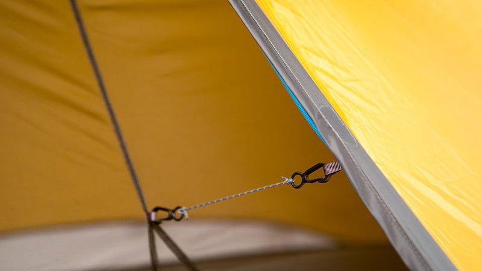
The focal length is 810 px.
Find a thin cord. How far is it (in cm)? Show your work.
Location: (186, 209)
Edges: (178, 212), (292, 179)
Size in pixels = √((292 − 178)² + (212 − 179)²) = 119 px
Real size ≈ 12.0 cm
Distance from the camera = focal length × real size ÷ size in pixels = 810 × 12.0 ÷ 119 = 81.7 cm
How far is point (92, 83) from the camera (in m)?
0.880
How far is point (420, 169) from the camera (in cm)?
56.7
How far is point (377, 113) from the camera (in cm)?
58.4
